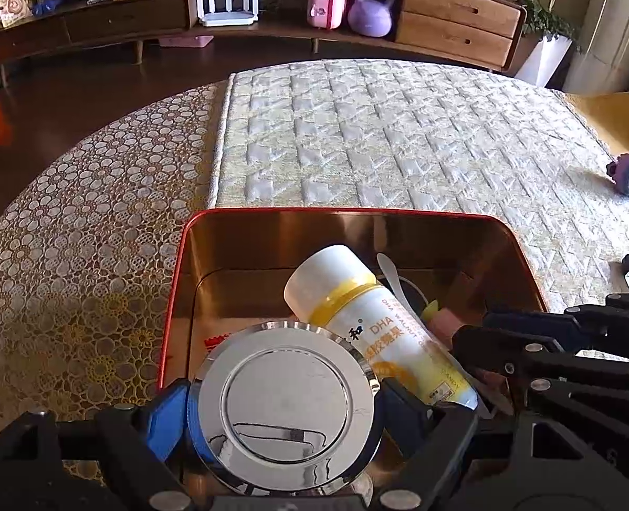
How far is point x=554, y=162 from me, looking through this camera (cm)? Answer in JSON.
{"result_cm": 38}
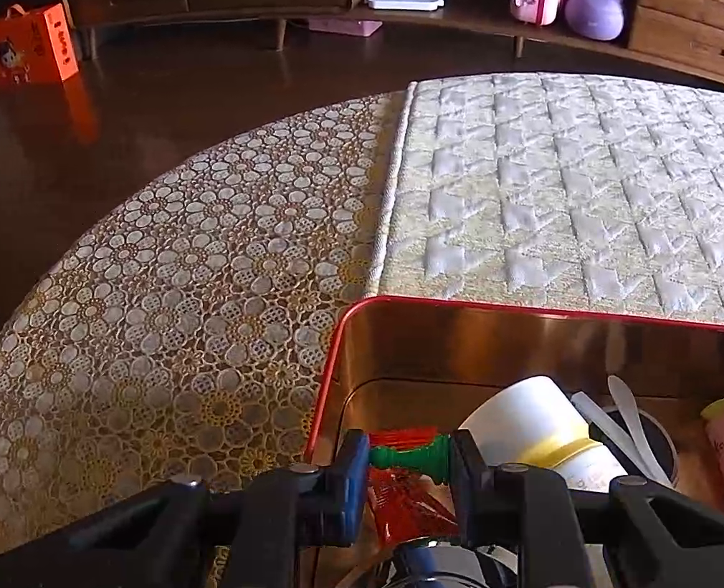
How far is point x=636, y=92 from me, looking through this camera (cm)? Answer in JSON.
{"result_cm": 42}
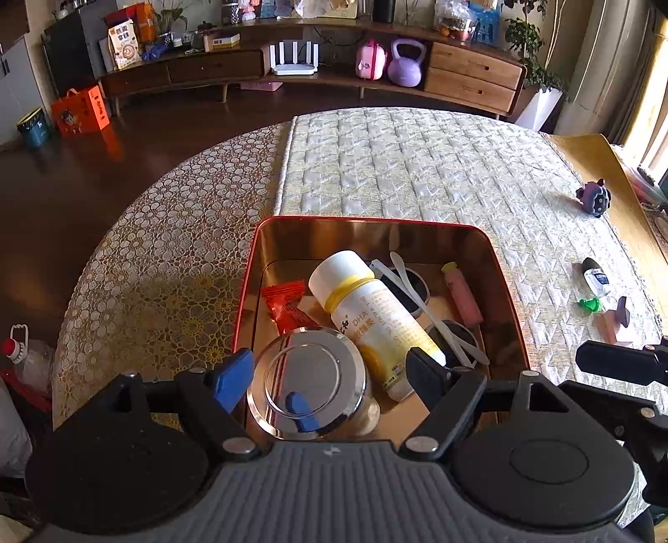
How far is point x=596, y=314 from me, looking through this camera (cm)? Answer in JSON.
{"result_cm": 26}
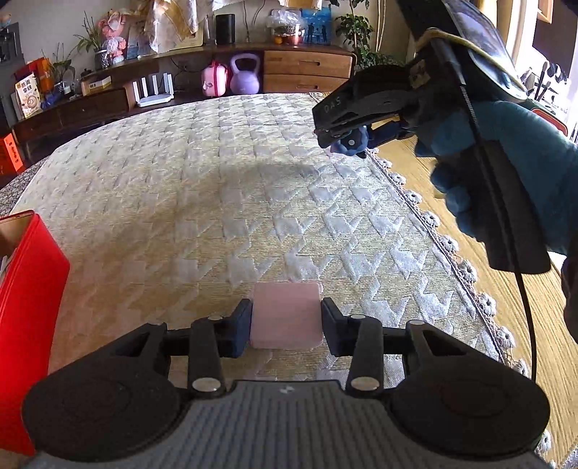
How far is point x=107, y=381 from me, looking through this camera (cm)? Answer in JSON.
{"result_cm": 5}
